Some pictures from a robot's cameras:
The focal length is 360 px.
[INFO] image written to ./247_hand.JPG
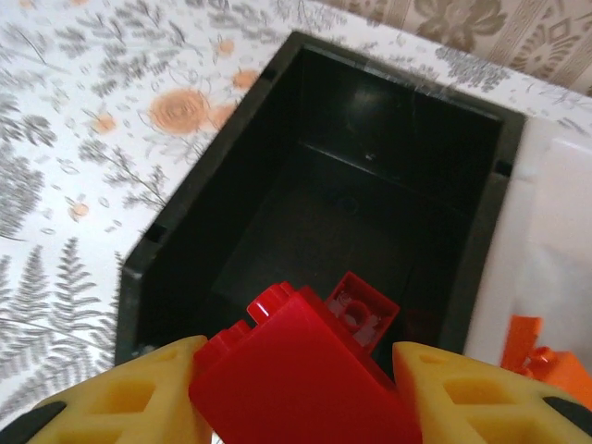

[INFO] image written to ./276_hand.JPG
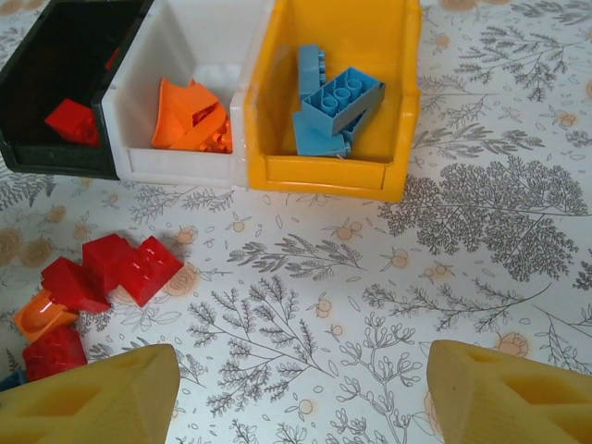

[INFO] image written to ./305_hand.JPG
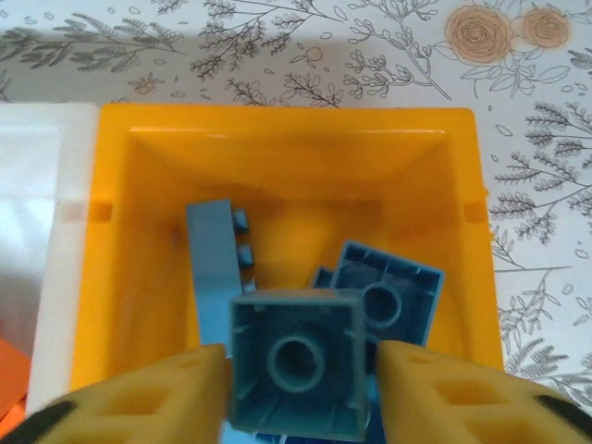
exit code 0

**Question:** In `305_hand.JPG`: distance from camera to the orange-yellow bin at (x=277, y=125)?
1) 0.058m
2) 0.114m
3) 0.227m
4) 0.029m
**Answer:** 2)

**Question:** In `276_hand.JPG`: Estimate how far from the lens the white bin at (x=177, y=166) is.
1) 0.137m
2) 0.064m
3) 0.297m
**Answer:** 3)

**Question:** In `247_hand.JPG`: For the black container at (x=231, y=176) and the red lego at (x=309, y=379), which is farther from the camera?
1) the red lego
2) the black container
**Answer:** 2)

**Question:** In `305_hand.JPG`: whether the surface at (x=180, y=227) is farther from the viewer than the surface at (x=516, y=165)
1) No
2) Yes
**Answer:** 1)

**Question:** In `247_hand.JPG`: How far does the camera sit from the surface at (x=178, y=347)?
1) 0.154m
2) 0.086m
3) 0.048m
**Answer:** 2)

